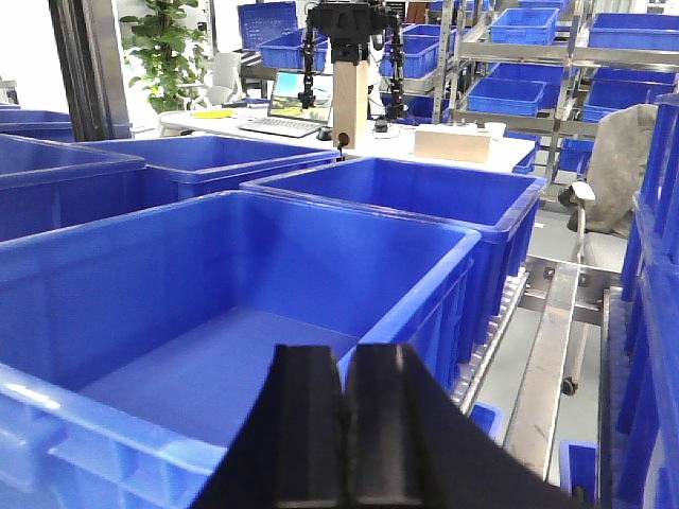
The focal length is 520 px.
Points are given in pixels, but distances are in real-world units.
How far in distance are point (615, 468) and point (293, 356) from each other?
18.08 inches

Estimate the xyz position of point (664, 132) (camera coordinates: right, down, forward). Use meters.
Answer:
(0.413, -0.133, 0.656)

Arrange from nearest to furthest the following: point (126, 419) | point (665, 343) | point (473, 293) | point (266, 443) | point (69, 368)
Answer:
1. point (266, 443)
2. point (126, 419)
3. point (665, 343)
4. point (69, 368)
5. point (473, 293)

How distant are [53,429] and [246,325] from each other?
1.255 ft

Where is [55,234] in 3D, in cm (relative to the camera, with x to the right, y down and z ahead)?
(-22.0, -0.2, 40.5)

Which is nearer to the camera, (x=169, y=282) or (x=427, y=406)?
(x=427, y=406)

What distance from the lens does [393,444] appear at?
0.085m

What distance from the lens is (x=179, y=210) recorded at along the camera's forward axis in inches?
21.87

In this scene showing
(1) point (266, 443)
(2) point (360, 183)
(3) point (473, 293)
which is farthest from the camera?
(2) point (360, 183)

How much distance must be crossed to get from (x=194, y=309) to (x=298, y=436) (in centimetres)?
55.1

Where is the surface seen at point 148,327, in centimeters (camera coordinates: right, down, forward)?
(-20.4, 9.7, 55.7)

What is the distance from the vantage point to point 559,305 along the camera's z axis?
2.559ft

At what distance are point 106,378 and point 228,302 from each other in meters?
0.177

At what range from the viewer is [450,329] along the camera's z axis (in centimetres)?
50.0

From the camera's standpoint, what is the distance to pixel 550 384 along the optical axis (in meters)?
0.543

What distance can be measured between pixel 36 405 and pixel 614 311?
80.7 centimetres

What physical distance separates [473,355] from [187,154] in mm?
735

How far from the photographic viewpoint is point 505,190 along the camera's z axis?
901 millimetres

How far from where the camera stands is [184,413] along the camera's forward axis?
1.553 feet

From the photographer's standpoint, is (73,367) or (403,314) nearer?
(403,314)

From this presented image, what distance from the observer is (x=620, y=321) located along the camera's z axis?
0.774 meters

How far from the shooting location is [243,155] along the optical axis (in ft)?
3.611
